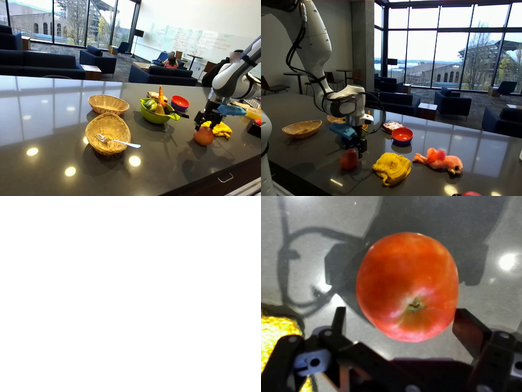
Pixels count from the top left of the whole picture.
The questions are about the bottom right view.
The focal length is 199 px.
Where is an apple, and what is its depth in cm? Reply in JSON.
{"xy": [408, 278], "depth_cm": 12.6}
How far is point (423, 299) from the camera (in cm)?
13.1
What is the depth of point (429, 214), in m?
0.19
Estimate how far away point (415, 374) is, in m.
0.09
